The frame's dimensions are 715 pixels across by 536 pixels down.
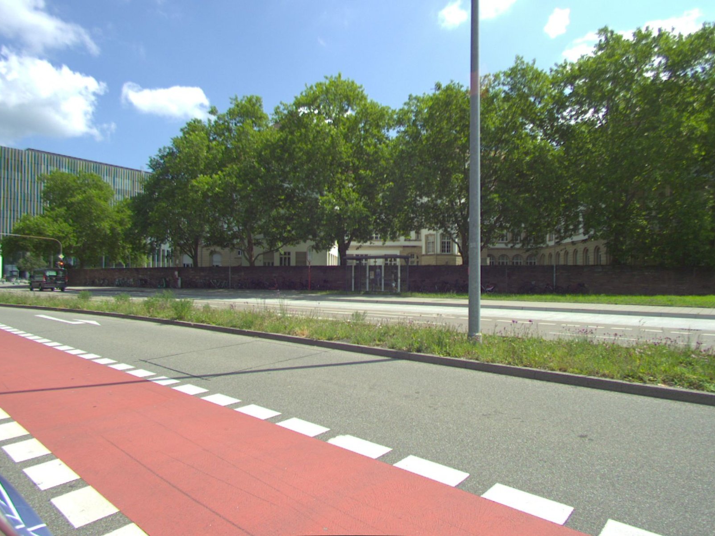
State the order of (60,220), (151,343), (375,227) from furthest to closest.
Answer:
(60,220) > (375,227) > (151,343)

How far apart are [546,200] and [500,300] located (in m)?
11.2

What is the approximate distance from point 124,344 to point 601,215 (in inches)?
1166

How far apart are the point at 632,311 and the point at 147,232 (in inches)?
1614

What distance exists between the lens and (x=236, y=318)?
12.3 m

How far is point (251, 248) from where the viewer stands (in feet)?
145

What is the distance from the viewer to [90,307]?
52.7ft

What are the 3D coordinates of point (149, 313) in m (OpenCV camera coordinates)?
(-6.65, 1.42, 14.16)

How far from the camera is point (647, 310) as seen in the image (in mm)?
16488

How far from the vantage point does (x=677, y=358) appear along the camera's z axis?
6293 millimetres

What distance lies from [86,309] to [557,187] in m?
28.7

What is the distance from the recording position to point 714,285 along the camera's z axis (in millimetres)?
32651

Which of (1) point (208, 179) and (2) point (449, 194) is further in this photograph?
(1) point (208, 179)

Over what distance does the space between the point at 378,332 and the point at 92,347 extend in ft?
19.1

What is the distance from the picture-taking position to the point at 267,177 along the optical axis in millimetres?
35028

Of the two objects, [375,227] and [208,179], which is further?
[375,227]

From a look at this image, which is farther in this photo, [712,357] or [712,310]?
[712,310]

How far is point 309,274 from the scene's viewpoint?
1388 inches

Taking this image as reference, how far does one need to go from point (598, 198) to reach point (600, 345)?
26.0 m

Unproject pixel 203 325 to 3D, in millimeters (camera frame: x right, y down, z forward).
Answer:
(-4011, 1452, 11620)

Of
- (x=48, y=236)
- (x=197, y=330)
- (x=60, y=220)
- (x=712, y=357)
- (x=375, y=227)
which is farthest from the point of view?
(x=60, y=220)

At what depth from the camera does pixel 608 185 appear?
34.8m

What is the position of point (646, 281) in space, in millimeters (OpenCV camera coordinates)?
(21439, 936, 33260)
